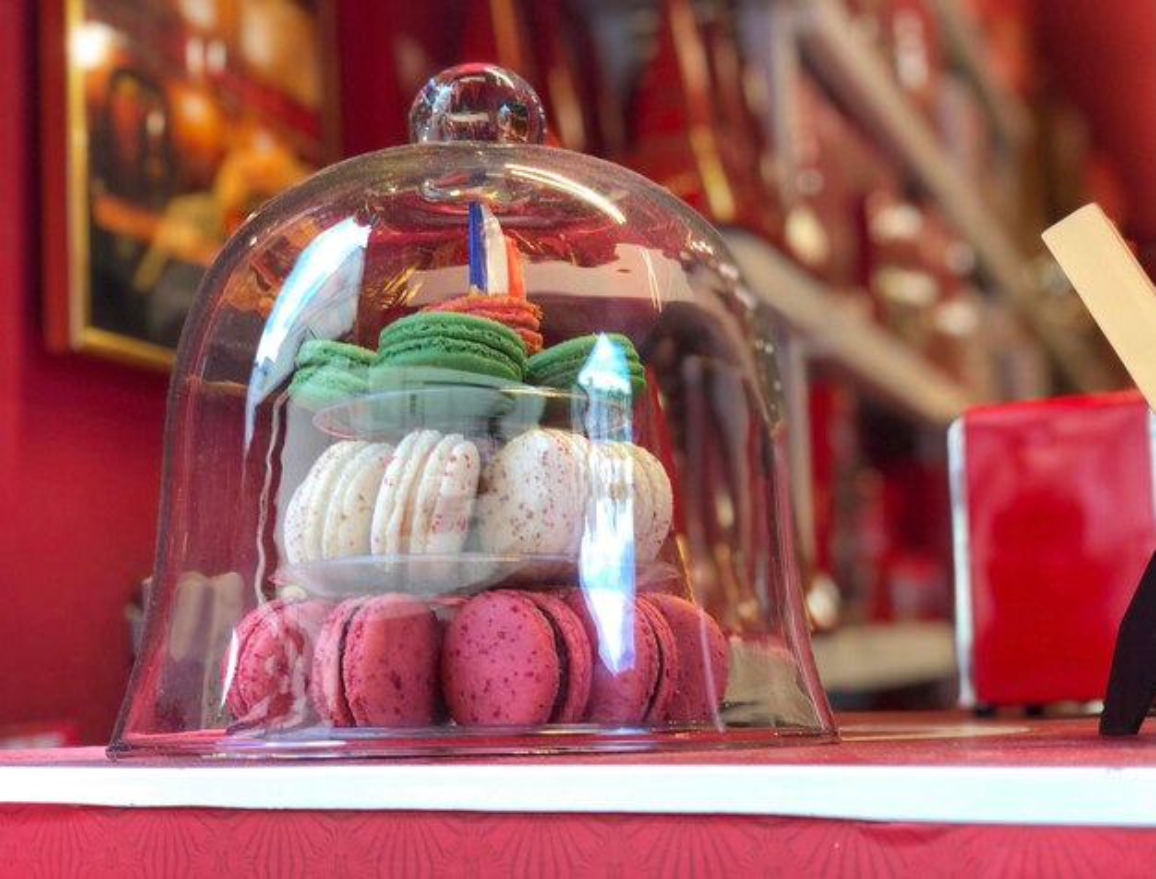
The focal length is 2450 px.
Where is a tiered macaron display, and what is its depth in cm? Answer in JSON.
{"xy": [473, 516], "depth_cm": 79.2}
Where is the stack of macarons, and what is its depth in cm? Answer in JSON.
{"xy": [481, 663], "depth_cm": 77.4}
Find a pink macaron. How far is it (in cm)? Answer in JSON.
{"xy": [516, 662], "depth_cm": 77.1}
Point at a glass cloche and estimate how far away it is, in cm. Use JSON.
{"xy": [471, 469], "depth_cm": 79.6}
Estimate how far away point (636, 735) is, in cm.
78.0
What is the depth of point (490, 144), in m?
0.903
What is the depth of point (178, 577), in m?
0.884
